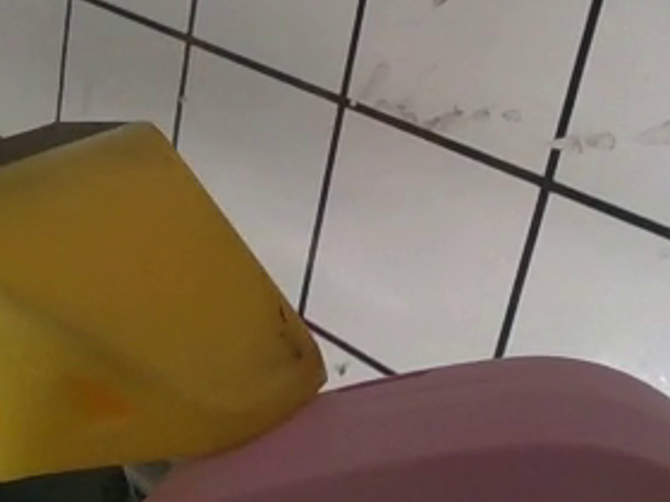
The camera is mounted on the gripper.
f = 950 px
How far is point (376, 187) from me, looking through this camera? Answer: 381 millimetres
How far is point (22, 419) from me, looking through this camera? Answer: 85 millimetres
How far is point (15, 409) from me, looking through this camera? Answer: 84 millimetres
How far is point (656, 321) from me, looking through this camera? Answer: 307 millimetres
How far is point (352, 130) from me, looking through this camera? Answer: 386 millimetres
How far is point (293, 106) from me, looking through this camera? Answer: 406 millimetres
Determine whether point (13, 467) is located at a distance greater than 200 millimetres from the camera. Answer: no
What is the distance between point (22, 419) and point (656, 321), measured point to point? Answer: 260 millimetres
